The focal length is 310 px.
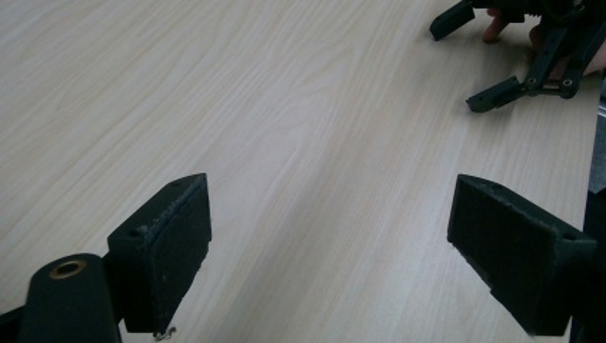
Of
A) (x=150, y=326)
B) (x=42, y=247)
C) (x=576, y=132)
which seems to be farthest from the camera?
(x=576, y=132)

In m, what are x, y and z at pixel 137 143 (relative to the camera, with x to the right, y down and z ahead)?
(-0.133, -0.023, 0.249)

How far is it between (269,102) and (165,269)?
0.222 metres

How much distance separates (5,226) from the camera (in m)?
0.216

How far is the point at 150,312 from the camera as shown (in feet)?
0.213

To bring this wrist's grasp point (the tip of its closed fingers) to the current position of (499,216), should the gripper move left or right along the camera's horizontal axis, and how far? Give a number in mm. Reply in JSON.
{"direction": "right", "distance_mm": 40}

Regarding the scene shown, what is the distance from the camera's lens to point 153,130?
254mm

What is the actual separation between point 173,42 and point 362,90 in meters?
0.187

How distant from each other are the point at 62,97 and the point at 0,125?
48mm

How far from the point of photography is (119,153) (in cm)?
24.4

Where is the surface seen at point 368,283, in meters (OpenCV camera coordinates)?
(0.045, 0.078, 0.215)

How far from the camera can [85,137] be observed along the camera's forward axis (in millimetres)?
249

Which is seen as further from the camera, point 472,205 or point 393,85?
point 393,85

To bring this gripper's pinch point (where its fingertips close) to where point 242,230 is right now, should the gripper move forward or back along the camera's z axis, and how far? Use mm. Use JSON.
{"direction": "forward", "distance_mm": 111}

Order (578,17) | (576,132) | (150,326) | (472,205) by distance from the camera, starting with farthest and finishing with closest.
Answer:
(576,132)
(578,17)
(472,205)
(150,326)

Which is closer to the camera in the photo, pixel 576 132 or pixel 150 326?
pixel 150 326

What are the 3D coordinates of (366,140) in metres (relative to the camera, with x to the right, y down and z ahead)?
(0.054, -0.026, 0.265)

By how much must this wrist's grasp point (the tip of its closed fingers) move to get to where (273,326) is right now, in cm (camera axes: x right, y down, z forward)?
(-2.9, 9.3, 8.7)

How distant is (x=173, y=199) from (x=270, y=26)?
0.285 m

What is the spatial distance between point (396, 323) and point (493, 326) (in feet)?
0.221

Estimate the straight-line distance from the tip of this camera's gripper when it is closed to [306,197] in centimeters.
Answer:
12.6

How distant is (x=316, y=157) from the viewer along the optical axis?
25.4cm

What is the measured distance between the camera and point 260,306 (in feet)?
0.671

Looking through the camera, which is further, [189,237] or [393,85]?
[393,85]

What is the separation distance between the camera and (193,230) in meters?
0.083

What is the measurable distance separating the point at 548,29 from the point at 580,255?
27.3 cm

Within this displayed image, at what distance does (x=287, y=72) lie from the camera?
0.291 meters
